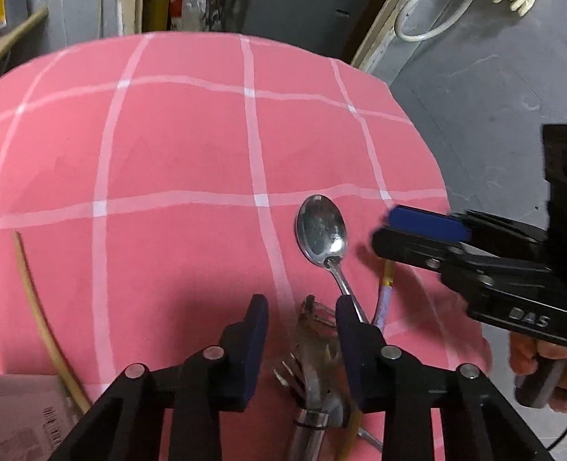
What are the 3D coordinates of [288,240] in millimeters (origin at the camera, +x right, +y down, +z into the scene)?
(3, 6, 165)

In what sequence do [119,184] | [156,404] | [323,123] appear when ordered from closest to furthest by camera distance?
[156,404], [119,184], [323,123]

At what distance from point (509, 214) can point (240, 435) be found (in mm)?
642

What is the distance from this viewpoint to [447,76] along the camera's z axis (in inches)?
20.97

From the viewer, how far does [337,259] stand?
166mm

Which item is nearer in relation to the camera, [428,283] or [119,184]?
[119,184]

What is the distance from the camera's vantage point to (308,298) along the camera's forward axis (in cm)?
14.0

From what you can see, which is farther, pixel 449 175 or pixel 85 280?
pixel 449 175

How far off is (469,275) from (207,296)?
0.436 ft

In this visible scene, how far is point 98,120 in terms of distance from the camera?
0.144m

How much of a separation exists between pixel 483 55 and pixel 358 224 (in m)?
0.647

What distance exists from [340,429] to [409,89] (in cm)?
86.6

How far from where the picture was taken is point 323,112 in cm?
22.2

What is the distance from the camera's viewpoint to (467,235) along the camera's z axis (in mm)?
152

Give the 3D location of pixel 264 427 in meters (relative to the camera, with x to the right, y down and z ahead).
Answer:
(-0.012, 0.105, 0.114)

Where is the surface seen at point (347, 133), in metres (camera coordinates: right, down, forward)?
(0.056, -0.087, 0.222)

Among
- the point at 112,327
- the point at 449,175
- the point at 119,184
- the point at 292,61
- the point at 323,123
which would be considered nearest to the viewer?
the point at 112,327

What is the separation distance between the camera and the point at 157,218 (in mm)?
143

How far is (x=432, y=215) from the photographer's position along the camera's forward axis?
162 mm

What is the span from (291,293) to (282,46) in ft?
0.886

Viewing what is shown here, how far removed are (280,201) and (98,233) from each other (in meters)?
0.118

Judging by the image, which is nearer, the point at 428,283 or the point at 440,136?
the point at 428,283

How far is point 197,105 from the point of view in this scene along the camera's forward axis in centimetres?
17.7
